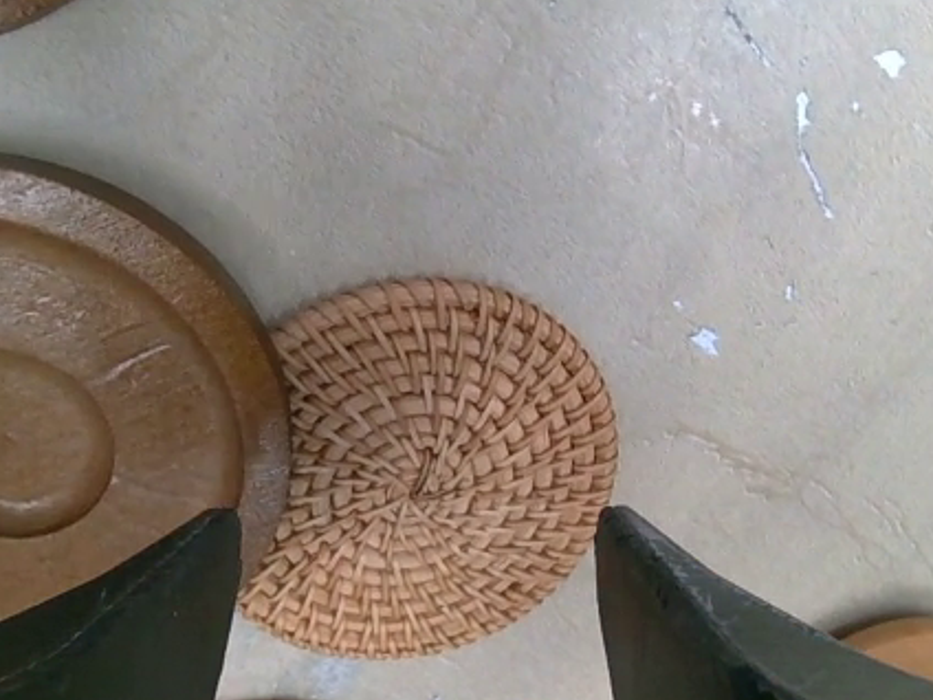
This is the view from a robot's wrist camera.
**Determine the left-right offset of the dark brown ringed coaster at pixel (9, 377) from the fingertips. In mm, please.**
To be in line with the dark brown ringed coaster at pixel (9, 377), the fingertips should slide 79 mm left.

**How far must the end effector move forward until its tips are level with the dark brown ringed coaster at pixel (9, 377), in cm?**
The remaining forward travel before the fingers are even with the dark brown ringed coaster at pixel (9, 377) is 3.1 cm.

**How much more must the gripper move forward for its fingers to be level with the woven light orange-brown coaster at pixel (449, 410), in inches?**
To be level with the woven light orange-brown coaster at pixel (449, 410), the gripper must still advance 1.7 in.

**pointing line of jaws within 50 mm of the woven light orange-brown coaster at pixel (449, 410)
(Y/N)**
Y

